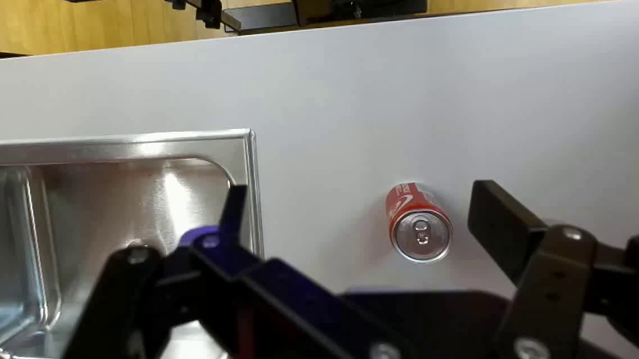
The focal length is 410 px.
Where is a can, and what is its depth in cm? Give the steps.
Position in the image: (420, 224)
Opposite edges: (389, 226), (448, 218)
Size in the image = √((448 - 389)² + (226 - 218)²) = 60 px
Physical size ≈ 5.5 cm
Depth = focal length · physical size / size in the image = 410 · 5.5 / 60 = 37.6 cm
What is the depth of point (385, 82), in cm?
46.8
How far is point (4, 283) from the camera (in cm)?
60.7
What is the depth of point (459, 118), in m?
0.458
